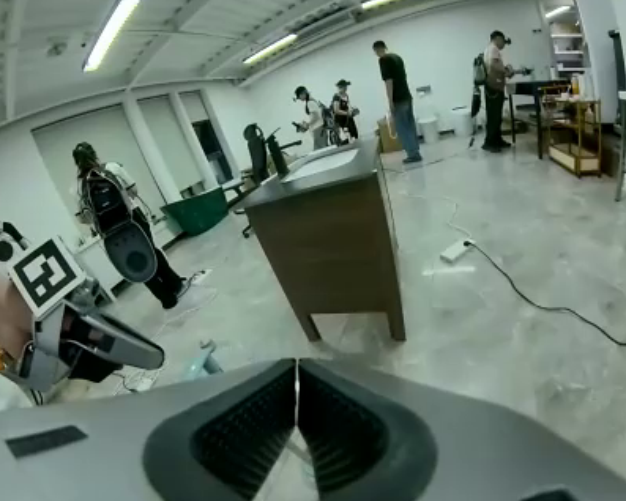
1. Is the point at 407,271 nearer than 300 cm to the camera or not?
Yes
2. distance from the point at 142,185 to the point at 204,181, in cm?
Approximately 122.8 cm.
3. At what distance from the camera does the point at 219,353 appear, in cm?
123.1 cm or so.
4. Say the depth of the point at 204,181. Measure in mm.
The camera is 4108 mm from the point at 204,181.
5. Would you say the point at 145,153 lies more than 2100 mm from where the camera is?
Yes
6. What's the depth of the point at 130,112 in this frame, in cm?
I'd estimate 267.3 cm.
